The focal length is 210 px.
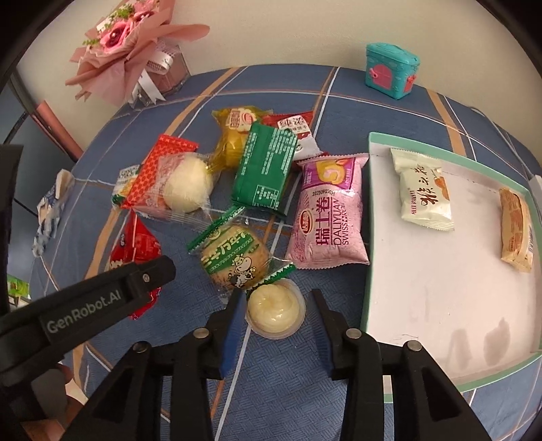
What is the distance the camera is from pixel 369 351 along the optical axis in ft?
0.21

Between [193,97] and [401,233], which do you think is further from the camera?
[193,97]

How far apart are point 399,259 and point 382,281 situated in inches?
1.00

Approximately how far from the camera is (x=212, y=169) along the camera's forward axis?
184 mm

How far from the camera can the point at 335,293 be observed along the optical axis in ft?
0.51

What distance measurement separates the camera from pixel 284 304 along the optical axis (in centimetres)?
12.6

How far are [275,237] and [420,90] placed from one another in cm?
42.0

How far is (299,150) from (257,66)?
1.148 feet

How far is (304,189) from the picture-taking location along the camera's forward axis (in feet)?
0.54

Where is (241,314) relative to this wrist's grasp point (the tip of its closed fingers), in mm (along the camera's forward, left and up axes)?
(-31, 17, -1)

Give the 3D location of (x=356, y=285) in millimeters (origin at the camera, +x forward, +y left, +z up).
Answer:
(155, -66, -37)

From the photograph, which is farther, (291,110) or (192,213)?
(291,110)

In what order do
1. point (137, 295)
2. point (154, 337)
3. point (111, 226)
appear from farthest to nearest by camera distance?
point (111, 226), point (154, 337), point (137, 295)

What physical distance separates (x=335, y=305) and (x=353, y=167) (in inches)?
4.38

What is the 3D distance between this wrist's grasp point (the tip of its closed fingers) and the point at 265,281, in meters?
0.03

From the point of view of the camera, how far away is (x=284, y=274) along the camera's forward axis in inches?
6.15

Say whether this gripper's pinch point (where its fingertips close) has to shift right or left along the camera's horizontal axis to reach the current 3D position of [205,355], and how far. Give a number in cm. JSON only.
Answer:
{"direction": "left", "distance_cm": 2.7}

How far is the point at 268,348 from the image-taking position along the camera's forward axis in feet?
0.48

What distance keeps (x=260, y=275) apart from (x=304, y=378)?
3.49 inches

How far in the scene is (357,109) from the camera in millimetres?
234

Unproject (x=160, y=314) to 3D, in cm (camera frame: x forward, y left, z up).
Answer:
(16.9, 10.9, -7.3)

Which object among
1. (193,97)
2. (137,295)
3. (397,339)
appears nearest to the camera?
(137,295)

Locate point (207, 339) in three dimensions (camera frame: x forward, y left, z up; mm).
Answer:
(72, 26, -39)

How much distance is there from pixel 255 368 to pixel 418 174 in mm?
228

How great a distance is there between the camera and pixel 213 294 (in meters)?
0.17

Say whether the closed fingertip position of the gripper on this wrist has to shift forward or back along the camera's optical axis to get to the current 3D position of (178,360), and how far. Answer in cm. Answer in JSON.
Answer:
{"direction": "back", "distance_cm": 7.1}

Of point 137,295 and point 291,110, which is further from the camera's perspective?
point 291,110
